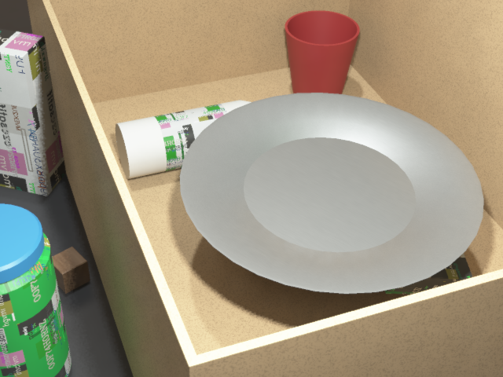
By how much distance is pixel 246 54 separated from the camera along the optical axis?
3.386ft

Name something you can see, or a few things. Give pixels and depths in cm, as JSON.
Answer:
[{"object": "plate", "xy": [332, 192], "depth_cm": 72.4}, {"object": "block", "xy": [71, 269], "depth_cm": 73.8}]

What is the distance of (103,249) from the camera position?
68.9 centimetres

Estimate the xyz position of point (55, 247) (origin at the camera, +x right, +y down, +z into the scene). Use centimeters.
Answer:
(-19.1, 5.8, 79.8)

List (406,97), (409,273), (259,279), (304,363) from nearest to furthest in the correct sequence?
(304,363) → (409,273) → (259,279) → (406,97)

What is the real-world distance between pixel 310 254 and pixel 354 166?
125 millimetres

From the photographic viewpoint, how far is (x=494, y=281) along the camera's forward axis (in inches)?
18.26

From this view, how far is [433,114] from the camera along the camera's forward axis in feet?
2.967

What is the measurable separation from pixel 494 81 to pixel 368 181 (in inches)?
6.54

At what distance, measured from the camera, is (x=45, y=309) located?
60.5 centimetres

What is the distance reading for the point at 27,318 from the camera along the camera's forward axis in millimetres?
593

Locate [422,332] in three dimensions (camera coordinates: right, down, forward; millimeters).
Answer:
(98, 83, 468)

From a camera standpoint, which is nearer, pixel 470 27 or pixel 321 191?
pixel 321 191

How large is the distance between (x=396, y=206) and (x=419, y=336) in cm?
25.6

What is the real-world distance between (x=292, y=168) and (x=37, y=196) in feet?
0.939

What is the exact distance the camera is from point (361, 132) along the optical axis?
2.577 feet

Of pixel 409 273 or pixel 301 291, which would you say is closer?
pixel 409 273

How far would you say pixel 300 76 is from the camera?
980mm
